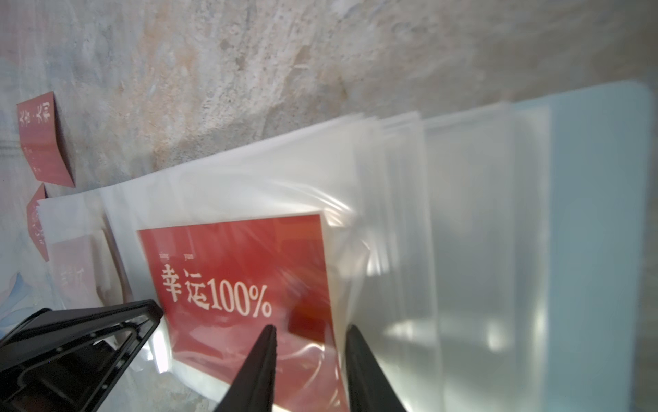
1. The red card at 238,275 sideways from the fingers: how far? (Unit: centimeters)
left: 4.2 cm
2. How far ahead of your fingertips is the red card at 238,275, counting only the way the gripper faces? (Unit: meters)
0.033 m
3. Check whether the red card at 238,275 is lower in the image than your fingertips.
no
